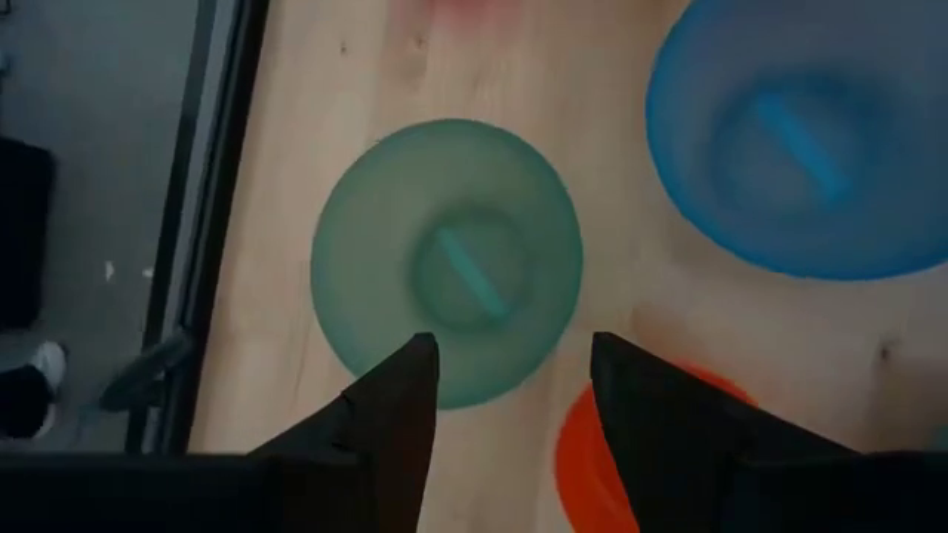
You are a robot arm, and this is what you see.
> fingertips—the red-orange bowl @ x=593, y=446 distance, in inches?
8.4 in
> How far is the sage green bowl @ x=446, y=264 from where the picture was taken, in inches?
13.5 in
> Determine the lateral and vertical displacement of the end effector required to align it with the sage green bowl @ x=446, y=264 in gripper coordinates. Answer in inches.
1.3 in to the left, 2.3 in down
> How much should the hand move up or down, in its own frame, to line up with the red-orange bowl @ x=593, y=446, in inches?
5.8 in down
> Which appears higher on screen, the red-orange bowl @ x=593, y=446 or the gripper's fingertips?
the gripper's fingertips
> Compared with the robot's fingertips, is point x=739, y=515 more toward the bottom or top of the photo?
bottom
